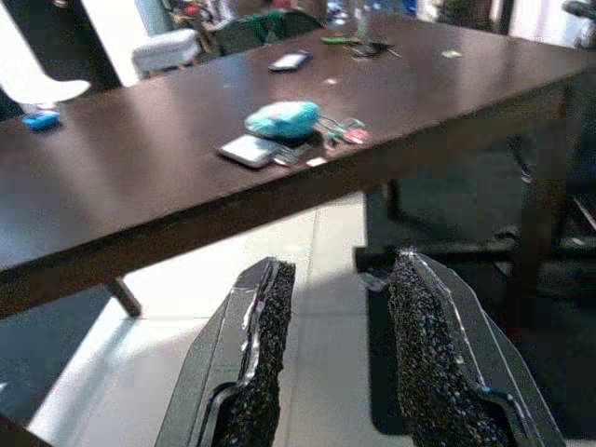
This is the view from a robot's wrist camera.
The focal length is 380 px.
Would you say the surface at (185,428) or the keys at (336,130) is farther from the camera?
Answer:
The keys at (336,130).
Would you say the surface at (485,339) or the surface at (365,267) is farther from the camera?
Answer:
The surface at (365,267).
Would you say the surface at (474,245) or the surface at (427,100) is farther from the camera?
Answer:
The surface at (474,245).
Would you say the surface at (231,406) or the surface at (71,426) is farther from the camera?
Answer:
The surface at (71,426).
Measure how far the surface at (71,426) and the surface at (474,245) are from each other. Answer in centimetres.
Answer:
~116.8 centimeters.
